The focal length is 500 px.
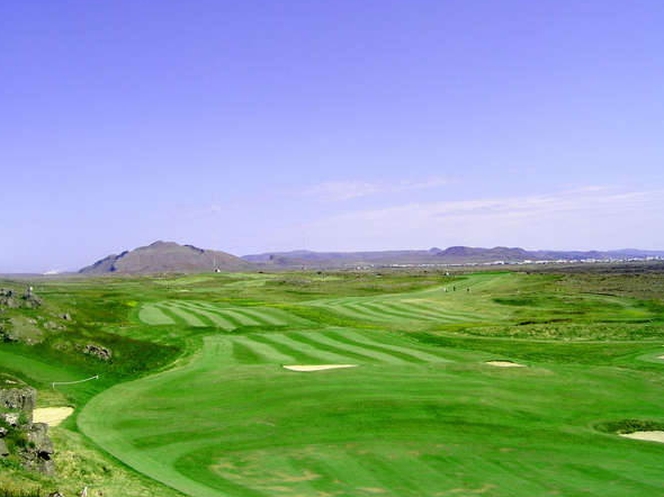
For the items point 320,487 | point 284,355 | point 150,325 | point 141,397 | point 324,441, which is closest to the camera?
point 320,487

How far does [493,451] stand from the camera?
18889 mm

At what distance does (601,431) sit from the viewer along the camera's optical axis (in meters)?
21.4

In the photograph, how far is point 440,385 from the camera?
89.2ft

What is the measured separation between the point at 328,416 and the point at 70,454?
10.3 meters

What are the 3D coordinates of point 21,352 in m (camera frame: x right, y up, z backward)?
(-19.71, -6.64, -31.87)

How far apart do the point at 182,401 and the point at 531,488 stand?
54.8 feet

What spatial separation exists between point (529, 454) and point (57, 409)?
21391 millimetres

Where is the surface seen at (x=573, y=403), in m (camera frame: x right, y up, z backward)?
(11.98, -7.69, -24.81)

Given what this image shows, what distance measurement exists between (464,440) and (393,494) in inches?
231

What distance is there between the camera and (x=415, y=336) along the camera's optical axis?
49964 mm

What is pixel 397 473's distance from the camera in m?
16.9

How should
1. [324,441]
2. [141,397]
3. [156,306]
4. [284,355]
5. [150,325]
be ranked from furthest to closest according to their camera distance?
1. [156,306]
2. [150,325]
3. [284,355]
4. [141,397]
5. [324,441]

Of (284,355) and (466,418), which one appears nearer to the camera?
(466,418)

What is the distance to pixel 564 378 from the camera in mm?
29653

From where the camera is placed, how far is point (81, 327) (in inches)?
1534

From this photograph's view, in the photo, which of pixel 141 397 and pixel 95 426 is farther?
pixel 141 397

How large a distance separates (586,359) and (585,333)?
597 inches

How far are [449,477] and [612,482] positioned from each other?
5.18 meters

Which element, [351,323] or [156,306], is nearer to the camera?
[351,323]

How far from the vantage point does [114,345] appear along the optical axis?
3649cm

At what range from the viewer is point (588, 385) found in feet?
91.9

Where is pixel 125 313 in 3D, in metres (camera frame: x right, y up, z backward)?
(-26.64, -8.39, -64.64)
